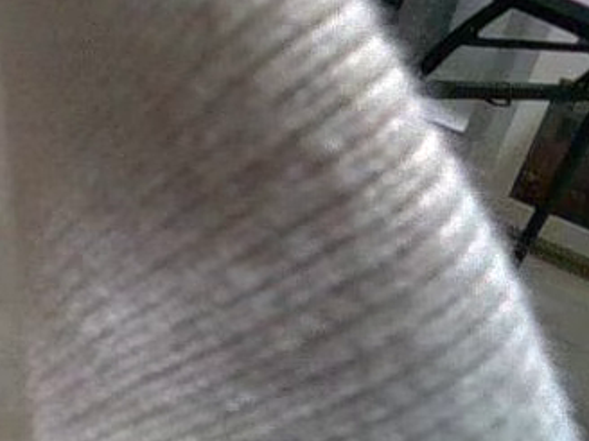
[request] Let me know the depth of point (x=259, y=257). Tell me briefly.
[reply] Judging by eye, point (x=259, y=257) is 8.2 cm from the camera.
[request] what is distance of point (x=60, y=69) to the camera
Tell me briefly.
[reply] Point (x=60, y=69) lies at roughly 9.0 cm from the camera.
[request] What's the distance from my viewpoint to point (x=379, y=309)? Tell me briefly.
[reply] The camera is separated from point (x=379, y=309) by 7.8 cm.
